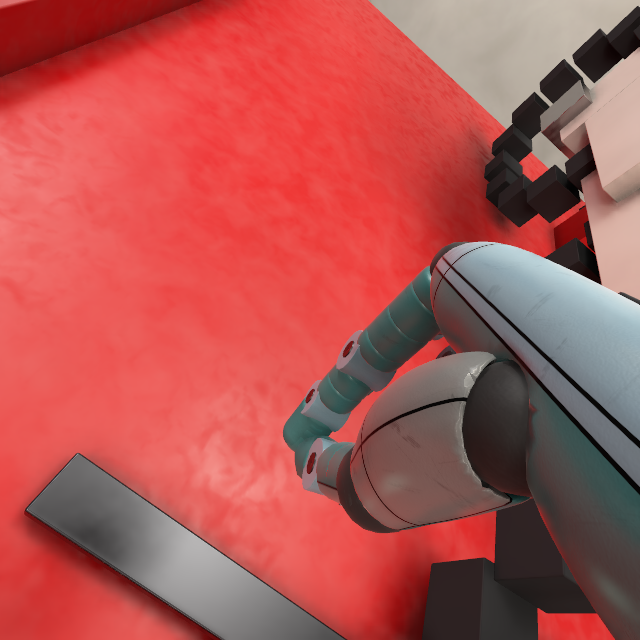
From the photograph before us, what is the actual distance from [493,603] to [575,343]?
0.40 meters

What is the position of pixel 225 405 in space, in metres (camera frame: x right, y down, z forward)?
(-0.095, 0.086, 0.445)

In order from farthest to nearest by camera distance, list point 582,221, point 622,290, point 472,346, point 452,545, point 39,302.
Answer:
1. point 582,221
2. point 622,290
3. point 452,545
4. point 39,302
5. point 472,346

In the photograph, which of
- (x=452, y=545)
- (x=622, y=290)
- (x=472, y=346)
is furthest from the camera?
(x=622, y=290)

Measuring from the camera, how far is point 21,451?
337 millimetres

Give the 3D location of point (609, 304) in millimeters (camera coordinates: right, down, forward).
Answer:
(54, -3, 82)

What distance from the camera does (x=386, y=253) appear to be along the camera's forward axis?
727 millimetres

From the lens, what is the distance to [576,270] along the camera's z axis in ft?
2.36

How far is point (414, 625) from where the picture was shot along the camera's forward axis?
0.44m

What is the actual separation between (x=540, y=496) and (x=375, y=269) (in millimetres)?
630

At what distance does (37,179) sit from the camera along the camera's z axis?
454mm

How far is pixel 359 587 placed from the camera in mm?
428

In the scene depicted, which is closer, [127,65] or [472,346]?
[472,346]

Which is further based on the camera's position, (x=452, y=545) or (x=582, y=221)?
(x=582, y=221)

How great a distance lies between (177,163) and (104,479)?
1.311 ft

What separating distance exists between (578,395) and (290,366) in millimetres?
451

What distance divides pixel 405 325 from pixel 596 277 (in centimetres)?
70.6

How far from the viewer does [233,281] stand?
52.7 centimetres

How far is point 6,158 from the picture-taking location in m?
0.45

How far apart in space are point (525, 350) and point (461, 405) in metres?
0.02

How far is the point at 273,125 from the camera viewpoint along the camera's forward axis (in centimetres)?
73.0

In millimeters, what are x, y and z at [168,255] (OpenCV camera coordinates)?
(-170, -72, 495)

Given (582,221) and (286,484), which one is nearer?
(286,484)
